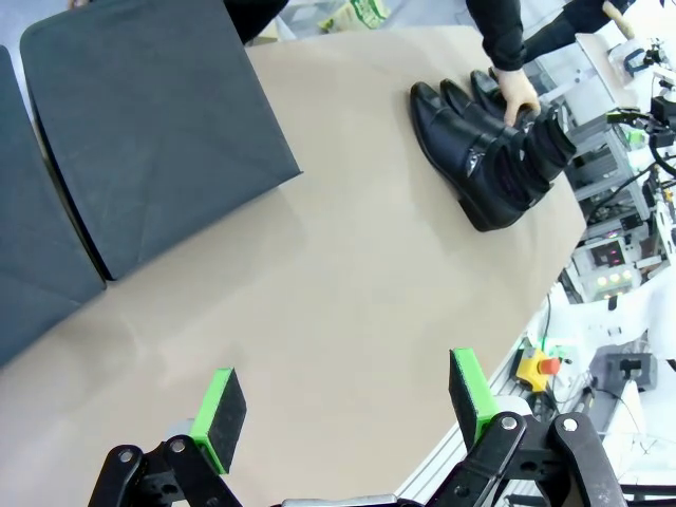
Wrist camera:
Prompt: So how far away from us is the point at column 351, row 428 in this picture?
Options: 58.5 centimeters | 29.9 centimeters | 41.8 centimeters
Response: 41.8 centimeters

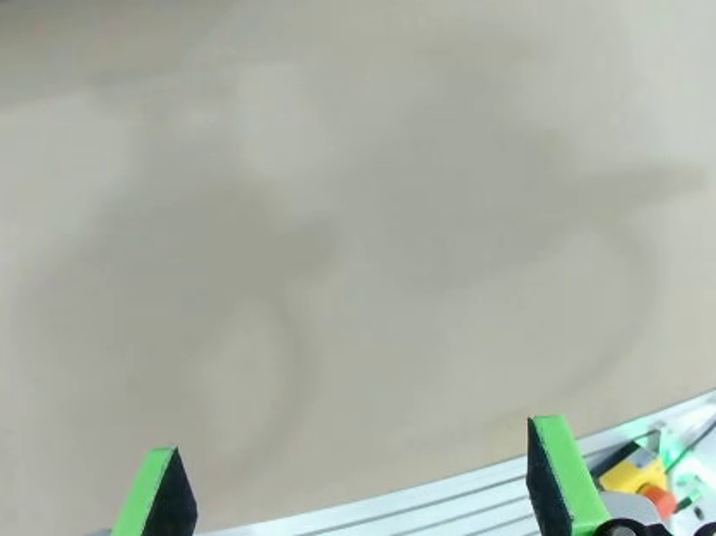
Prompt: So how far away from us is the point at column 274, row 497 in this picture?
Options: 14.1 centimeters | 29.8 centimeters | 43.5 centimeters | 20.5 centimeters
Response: 43.5 centimeters

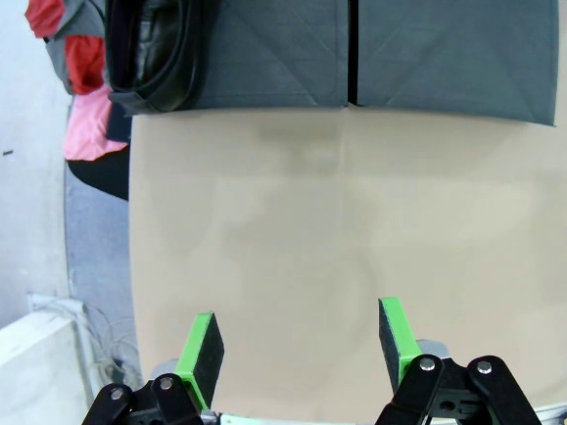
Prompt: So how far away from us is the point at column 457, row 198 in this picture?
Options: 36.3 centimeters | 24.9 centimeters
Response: 36.3 centimeters

